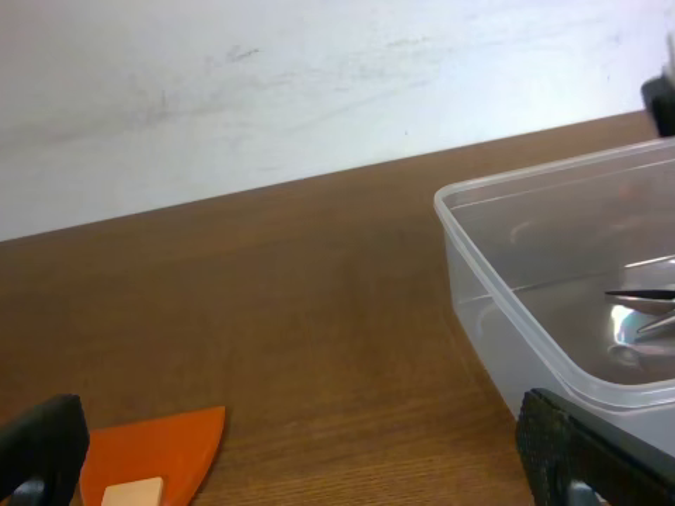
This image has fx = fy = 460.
In camera coordinates, the spot at 54,183 has a depth of 22.5 inches.
In camera coordinates, the spot at 262,415 has a depth of 11.8 inches.
In camera coordinates, the spot at 388,257 has a depth of 16.9 inches.
In camera coordinates, the spot at 131,401 has a depth of 12.8 inches.
In camera coordinates, the spot at 71,440 has a depth of 3.4 inches.
